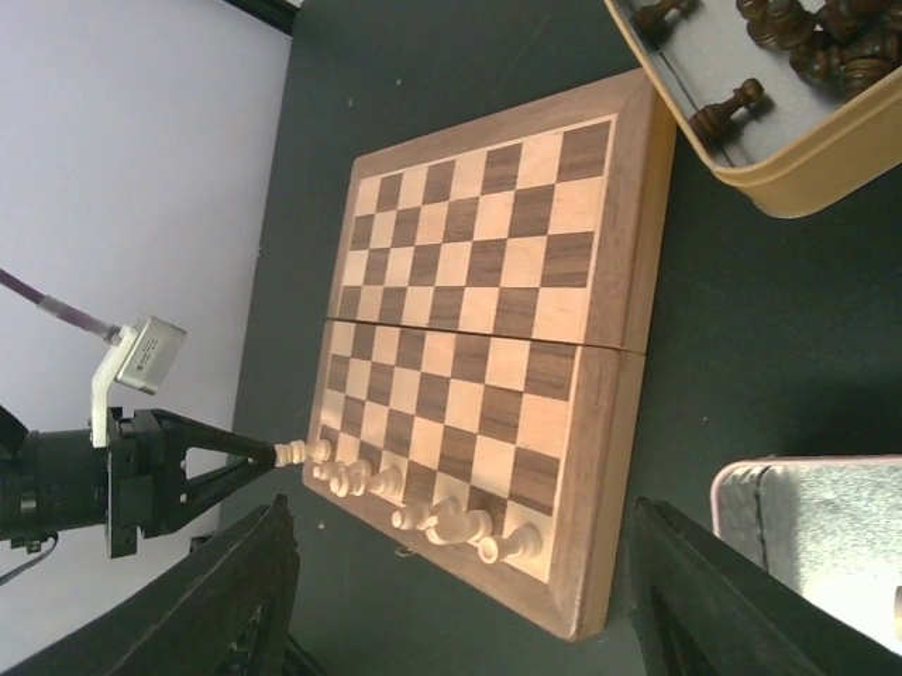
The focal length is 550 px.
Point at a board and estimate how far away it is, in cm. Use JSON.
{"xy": [486, 334], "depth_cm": 33.0}
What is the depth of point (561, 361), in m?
0.29
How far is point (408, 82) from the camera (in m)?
0.48
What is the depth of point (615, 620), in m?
0.27
